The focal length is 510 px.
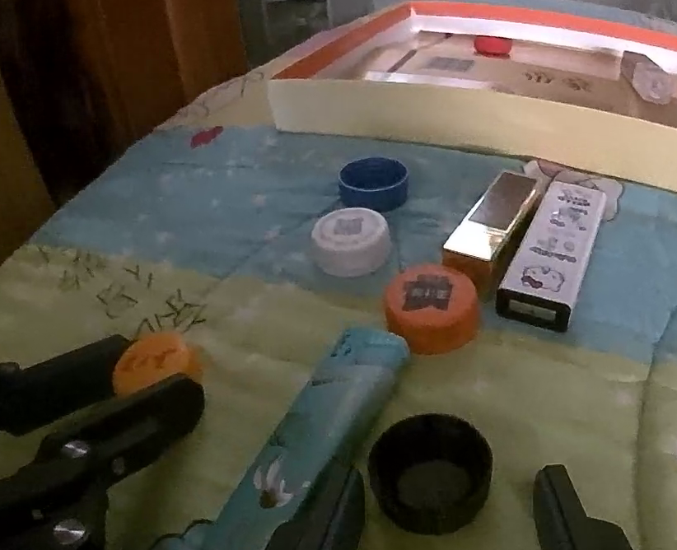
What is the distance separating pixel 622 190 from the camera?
0.660ft

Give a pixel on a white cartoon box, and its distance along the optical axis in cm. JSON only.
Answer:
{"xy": [557, 253], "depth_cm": 16.3}

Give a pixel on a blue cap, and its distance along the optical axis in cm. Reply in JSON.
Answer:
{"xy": [374, 181], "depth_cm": 22.2}

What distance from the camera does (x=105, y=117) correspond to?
0.312 metres

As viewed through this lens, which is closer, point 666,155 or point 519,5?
point 666,155

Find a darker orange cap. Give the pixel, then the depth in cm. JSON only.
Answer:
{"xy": [431, 310], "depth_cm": 15.1}

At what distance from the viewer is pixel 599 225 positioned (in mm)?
175

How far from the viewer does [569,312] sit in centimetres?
14.4

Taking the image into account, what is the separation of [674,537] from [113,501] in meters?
0.156

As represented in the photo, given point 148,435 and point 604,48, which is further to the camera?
point 604,48

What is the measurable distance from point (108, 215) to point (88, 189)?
0.048 meters

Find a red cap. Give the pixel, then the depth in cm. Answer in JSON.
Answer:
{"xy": [492, 45], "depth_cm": 35.0}

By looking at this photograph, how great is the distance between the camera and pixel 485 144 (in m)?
0.239

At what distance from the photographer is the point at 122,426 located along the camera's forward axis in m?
0.122

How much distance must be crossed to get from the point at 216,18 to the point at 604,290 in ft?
1.152

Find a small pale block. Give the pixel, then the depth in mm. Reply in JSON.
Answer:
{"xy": [653, 85], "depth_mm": 262}

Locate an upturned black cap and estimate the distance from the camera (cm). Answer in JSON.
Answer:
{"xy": [431, 471], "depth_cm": 12.1}

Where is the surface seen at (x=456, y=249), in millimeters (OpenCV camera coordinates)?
(39, -9, 165)

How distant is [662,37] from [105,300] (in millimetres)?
427

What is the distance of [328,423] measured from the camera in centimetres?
12.8

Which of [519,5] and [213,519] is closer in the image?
[213,519]

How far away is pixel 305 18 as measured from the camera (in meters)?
1.952

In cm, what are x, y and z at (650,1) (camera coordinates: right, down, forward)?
(113.9, -115.9, 153.8)
